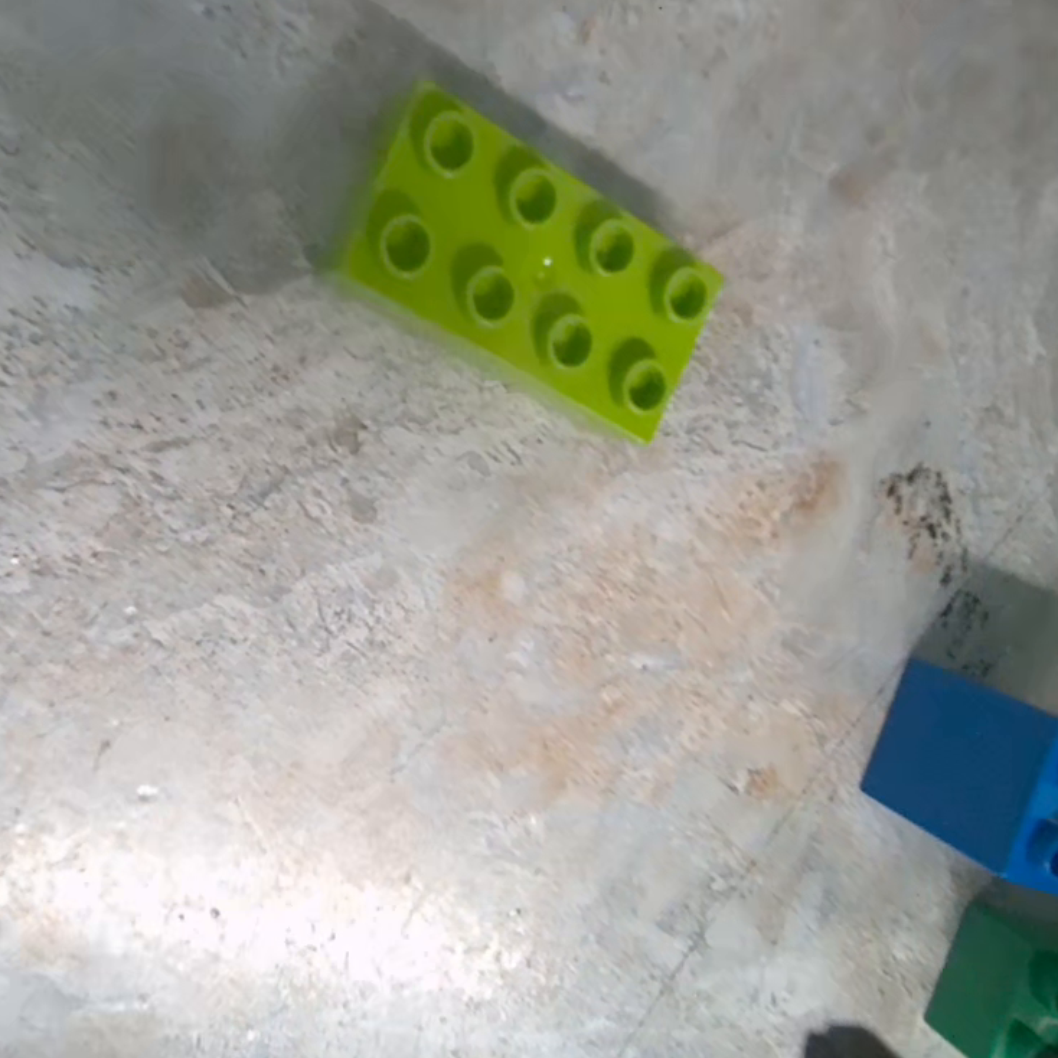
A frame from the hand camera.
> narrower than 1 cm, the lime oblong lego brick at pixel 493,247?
no
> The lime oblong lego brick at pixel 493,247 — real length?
Roughly 6.4 cm at its longest.
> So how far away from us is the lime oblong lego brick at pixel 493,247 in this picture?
Close to 16.1 cm.
